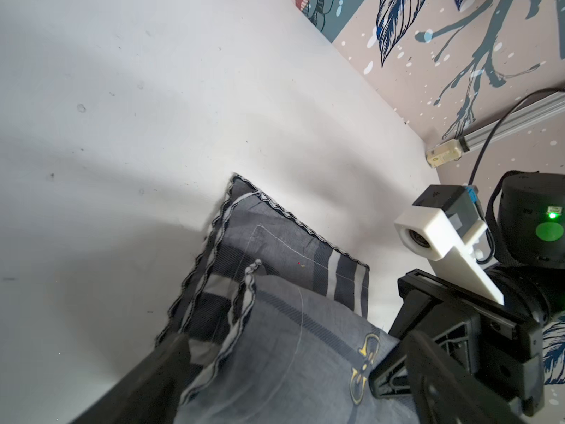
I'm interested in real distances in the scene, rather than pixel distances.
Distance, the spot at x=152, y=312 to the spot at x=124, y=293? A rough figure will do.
2 cm

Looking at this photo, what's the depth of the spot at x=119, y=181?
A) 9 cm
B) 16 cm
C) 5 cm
B) 16 cm

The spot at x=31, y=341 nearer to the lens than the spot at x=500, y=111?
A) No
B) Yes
B) Yes

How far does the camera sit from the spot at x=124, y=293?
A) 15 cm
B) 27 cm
A) 15 cm

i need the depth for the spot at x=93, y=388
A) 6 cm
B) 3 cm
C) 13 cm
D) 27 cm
C) 13 cm

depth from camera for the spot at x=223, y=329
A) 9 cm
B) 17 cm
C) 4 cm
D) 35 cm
B) 17 cm

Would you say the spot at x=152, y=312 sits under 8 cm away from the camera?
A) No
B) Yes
A) No

